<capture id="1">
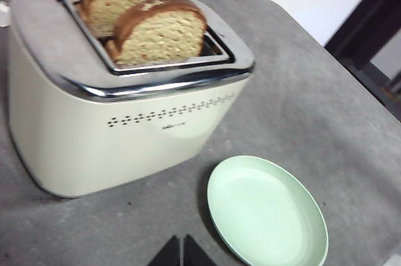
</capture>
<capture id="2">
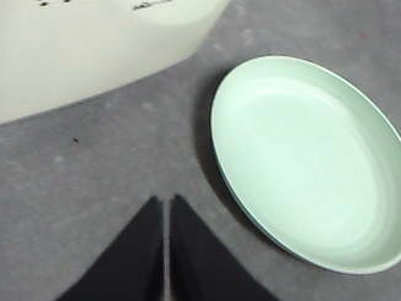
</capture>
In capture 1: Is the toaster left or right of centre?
left

